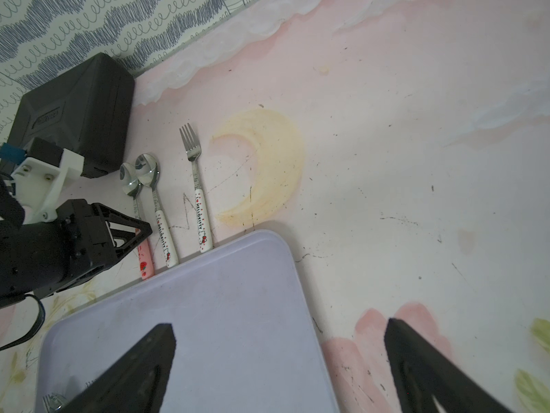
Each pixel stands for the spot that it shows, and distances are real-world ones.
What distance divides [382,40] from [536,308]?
0.947ft

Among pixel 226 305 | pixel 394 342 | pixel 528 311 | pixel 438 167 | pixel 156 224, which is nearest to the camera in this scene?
pixel 394 342

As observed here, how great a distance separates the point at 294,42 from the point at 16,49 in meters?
0.466

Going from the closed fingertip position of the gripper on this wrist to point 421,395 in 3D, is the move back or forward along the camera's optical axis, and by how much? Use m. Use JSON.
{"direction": "back", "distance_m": 0.017}

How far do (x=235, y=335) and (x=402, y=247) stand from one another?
0.185m

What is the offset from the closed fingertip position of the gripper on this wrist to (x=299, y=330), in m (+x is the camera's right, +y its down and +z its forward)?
(0.022, 0.061, 0.126)

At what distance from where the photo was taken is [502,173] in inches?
7.83

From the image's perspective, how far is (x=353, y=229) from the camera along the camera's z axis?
23.0cm

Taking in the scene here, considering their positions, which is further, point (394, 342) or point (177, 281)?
point (177, 281)

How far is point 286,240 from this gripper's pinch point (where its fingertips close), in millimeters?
157

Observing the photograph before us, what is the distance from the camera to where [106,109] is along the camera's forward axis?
14.72 inches

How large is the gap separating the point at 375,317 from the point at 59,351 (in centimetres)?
41.5

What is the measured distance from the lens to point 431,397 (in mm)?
74

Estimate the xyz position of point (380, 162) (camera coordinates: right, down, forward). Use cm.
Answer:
(11.0, -4.2, 23.9)

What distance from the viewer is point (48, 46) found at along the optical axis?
0.395 meters

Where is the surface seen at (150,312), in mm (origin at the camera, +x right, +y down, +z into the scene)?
(-155, 122, 289)

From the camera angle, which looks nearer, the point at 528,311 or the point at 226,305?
the point at 528,311

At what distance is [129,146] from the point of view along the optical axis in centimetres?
39.9

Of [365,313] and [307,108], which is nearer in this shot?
[365,313]

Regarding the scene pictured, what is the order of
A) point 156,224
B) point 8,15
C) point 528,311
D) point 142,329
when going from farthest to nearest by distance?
point 8,15
point 156,224
point 142,329
point 528,311

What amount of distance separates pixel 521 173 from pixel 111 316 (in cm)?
47.1

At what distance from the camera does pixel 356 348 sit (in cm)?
20.3

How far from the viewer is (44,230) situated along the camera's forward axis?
0.213m

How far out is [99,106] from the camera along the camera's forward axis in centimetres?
36.2

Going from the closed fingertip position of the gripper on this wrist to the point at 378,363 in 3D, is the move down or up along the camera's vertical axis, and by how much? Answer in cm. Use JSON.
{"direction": "down", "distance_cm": 7.3}

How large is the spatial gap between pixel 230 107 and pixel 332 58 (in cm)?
15.3

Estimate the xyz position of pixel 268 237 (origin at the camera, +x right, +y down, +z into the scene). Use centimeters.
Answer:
(-0.7, 3.2, 25.9)
